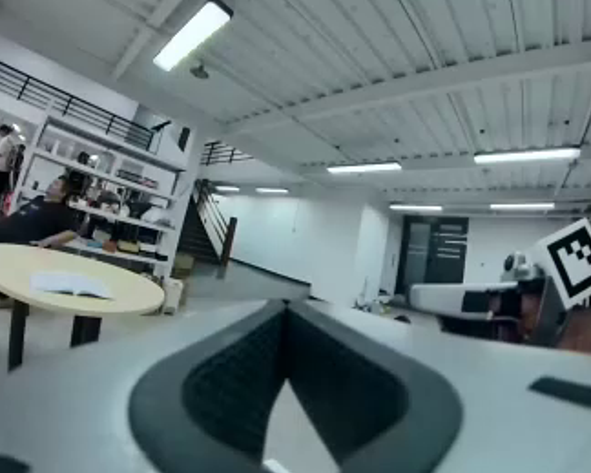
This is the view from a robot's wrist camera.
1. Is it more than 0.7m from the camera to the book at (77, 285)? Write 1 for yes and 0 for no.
1
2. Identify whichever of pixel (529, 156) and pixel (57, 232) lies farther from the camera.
pixel (529, 156)
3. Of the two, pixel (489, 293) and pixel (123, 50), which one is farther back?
pixel (123, 50)
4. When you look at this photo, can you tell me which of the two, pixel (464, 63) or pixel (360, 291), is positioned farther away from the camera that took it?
pixel (360, 291)
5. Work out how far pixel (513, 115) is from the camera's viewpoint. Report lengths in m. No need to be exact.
2.3
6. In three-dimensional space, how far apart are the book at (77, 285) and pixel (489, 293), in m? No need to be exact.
1.4
